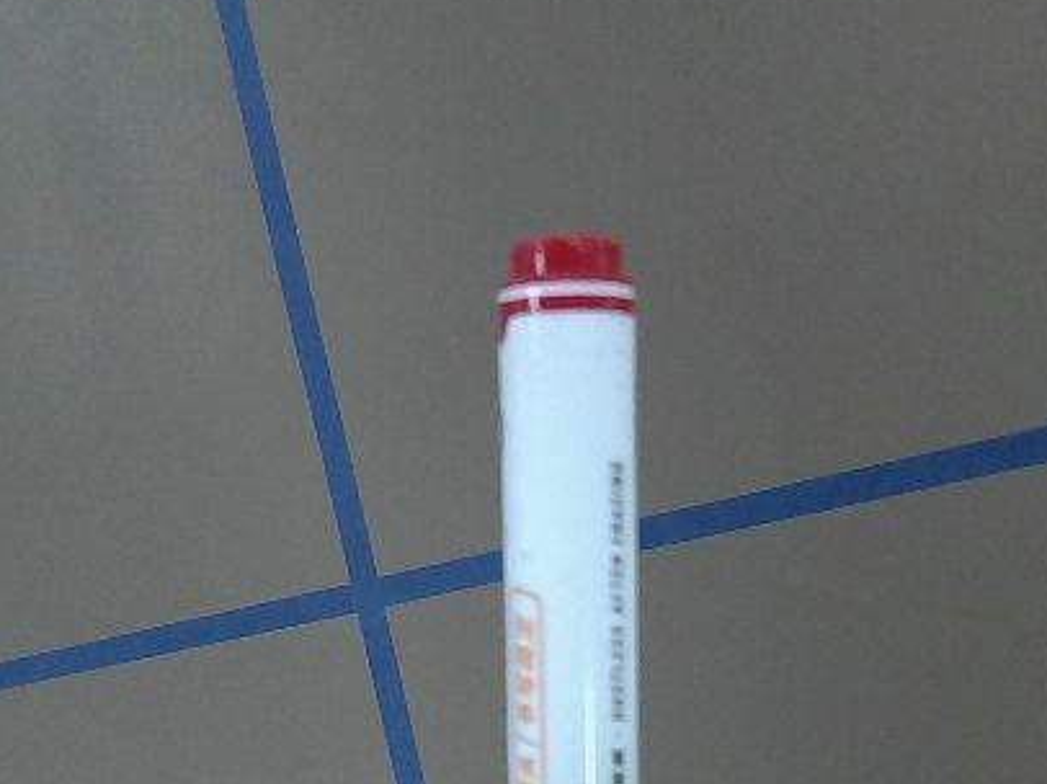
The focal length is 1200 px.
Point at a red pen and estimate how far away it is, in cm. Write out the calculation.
Location: (563, 692)
Opposite edges: (507, 697), (638, 695)
Size in the image = sqrt((638 - 507)**2 + (697 - 695)**2) = 131 px
Physical size ~ 1.4 cm
Distance from the camera = focal length * physical size / size in the image = 1200 * 1.4 / 131 = 12.8 cm
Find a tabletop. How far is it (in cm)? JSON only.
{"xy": [901, 202], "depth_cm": 34.3}
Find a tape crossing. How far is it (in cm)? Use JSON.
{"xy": [372, 599], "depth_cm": 40.3}
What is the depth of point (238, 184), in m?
0.405
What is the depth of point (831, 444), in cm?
35.5
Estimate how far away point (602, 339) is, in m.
0.120
